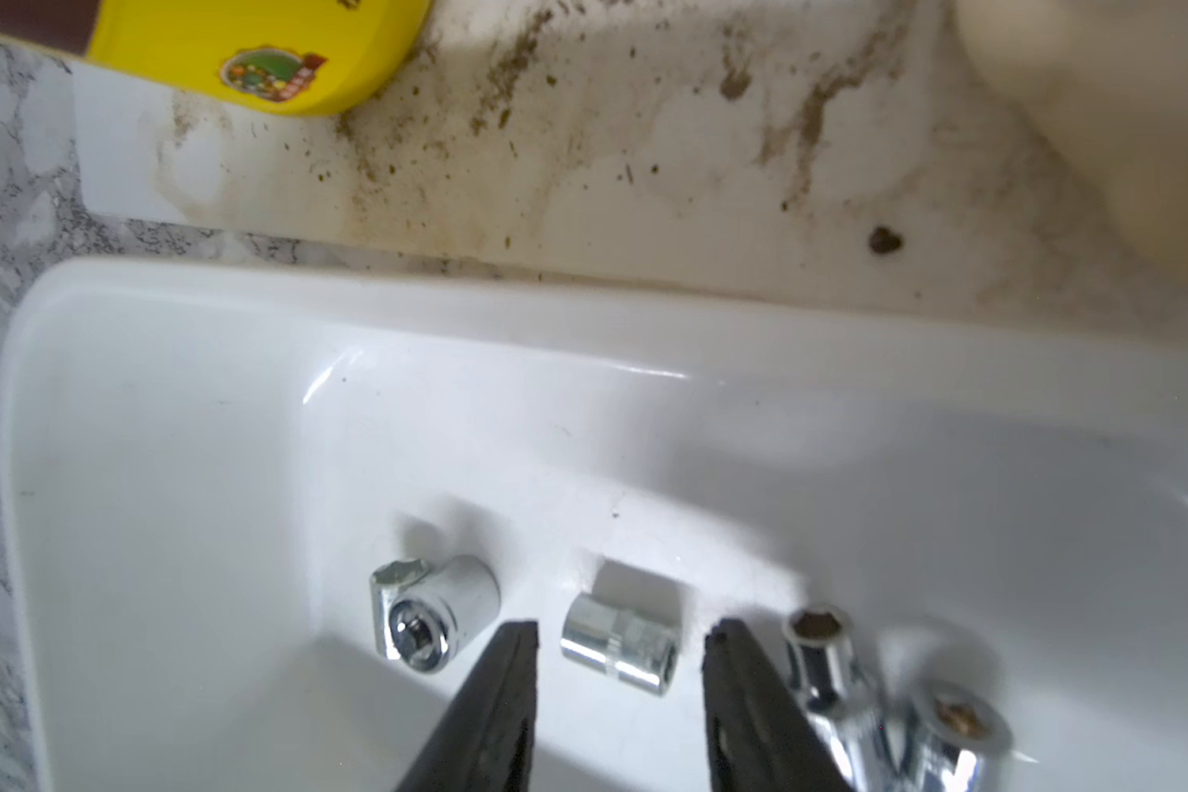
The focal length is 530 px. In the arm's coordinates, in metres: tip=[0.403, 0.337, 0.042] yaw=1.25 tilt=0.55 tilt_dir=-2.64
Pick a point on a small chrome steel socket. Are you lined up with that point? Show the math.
Small chrome steel socket: pixel (617, 646)
Where the gripper would land: (658, 583)
Offset right in the image: about -0.010 m
Offset up in the image: about -0.017 m
Image right, in the arm's axes = (cos(yaw), sin(yaw)) = (cos(1.25), sin(1.25)) = (0.315, 0.949)
Image up, in the arm's axes = (-sin(yaw), cos(yaw)) = (-0.949, 0.315)
Move = offset right * image right + offset up * image up = -0.010 * (0.315, 0.949) + (-0.017) * (-0.949, 0.315) = (0.013, -0.015) m
New position = tip + move = (0.403, 0.337) + (0.013, -0.015) = (0.416, 0.322) m
Length of the move = sqrt(0.013^2 + (-0.015)^2) = 0.01985 m
Lined up (within 0.02 m)? 0.01985 < 0.02, so yes
